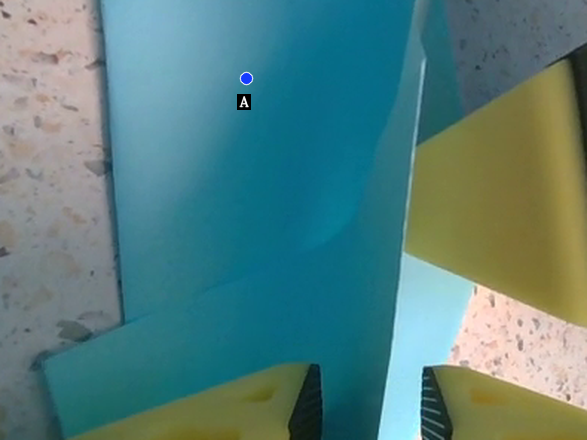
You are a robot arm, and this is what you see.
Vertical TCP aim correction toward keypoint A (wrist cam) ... up
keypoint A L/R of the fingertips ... left
